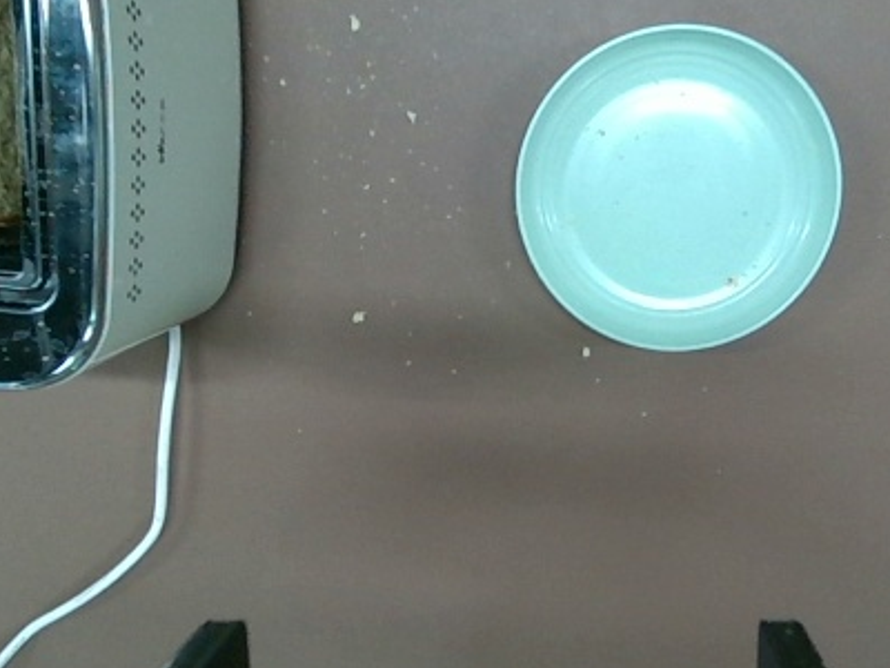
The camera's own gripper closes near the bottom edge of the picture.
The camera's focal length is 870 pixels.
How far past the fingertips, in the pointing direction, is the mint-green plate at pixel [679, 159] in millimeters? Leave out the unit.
391
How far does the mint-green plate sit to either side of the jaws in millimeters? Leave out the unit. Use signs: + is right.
84
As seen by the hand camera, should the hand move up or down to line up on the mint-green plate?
up
